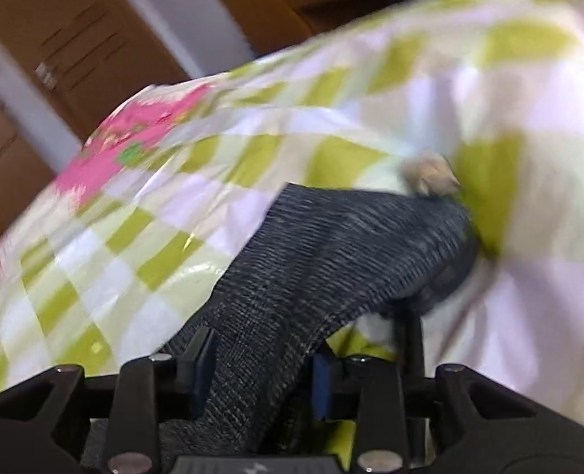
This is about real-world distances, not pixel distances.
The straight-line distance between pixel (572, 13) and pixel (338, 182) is 19cm.
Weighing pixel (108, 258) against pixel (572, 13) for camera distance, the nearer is pixel (572, 13).
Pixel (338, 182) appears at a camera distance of 25cm.
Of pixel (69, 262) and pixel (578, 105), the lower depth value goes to pixel (578, 105).
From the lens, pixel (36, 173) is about 200cm away.
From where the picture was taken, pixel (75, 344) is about 31cm away.
